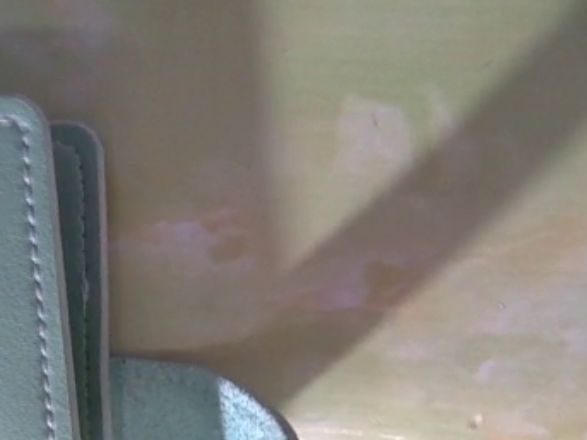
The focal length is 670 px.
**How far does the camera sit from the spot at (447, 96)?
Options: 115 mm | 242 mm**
115 mm

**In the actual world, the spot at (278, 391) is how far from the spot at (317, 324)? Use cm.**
1.5 cm

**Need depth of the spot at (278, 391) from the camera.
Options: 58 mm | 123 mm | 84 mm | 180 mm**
123 mm

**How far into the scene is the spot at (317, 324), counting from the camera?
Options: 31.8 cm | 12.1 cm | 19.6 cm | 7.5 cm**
12.1 cm

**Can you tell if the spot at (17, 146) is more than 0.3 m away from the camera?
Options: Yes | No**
No

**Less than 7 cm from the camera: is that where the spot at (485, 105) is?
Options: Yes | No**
No

